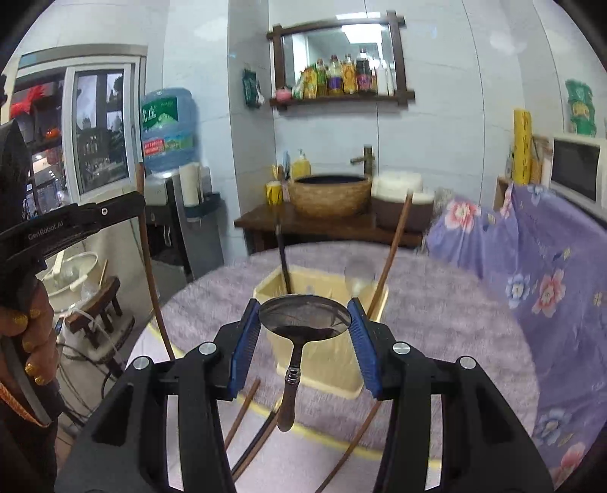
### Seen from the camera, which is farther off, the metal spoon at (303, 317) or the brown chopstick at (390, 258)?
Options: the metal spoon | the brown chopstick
the brown chopstick

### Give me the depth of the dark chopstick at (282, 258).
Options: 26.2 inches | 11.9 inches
11.9 inches

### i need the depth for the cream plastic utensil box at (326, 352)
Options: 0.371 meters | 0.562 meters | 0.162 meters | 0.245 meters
0.245 meters

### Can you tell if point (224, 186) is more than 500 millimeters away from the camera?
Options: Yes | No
Yes

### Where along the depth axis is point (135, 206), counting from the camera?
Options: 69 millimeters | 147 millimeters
147 millimeters

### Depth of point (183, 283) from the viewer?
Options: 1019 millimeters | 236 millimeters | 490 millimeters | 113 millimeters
1019 millimeters

